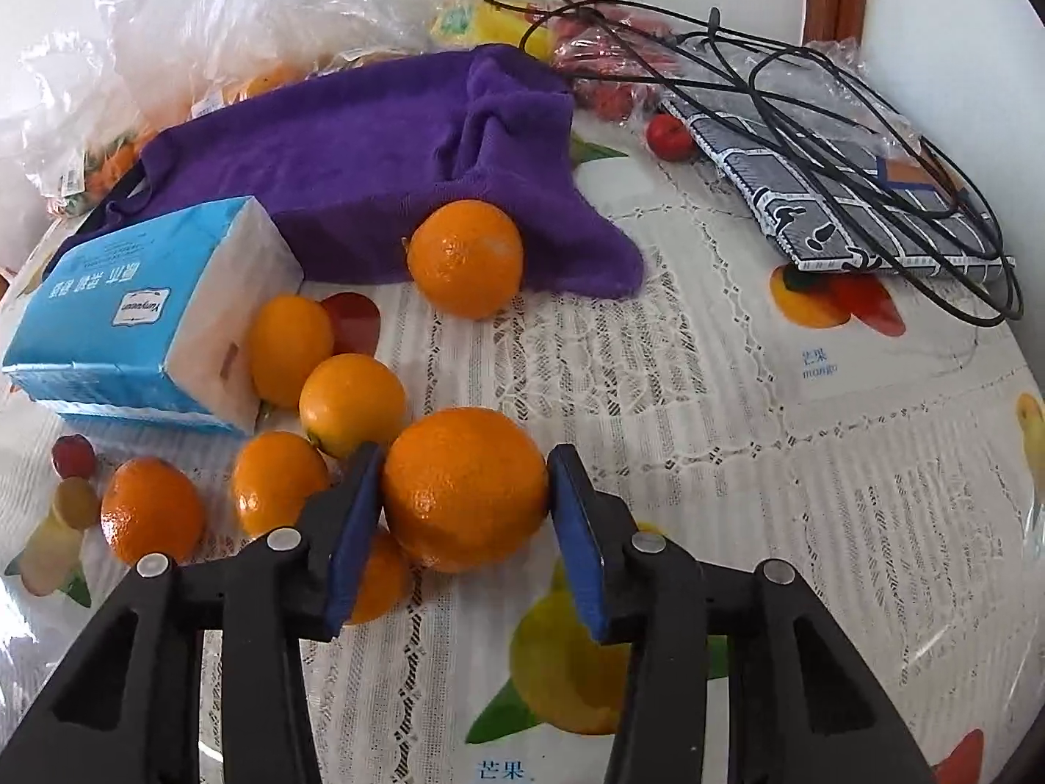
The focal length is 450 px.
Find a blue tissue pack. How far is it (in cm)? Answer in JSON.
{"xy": [136, 328], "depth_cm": 12.4}
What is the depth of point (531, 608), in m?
0.111
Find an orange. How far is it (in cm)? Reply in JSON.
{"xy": [463, 484], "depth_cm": 9.8}
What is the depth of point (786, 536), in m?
0.104
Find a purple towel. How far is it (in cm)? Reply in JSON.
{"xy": [349, 159], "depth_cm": 27.0}
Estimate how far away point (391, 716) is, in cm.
9.2
